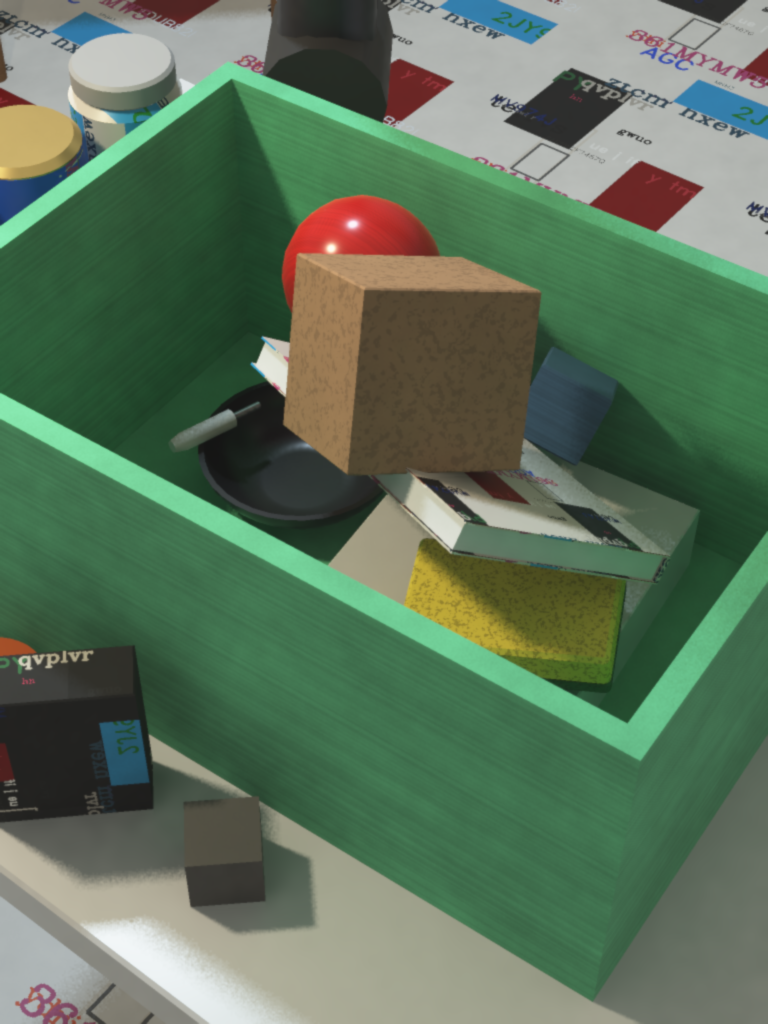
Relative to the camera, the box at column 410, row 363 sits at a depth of 68 centimeters.
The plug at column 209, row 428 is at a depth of 87 centimeters.
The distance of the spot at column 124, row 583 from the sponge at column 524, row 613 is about 17 centimeters.
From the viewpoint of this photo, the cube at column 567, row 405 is 80 centimeters away.
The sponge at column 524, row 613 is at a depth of 74 centimeters.
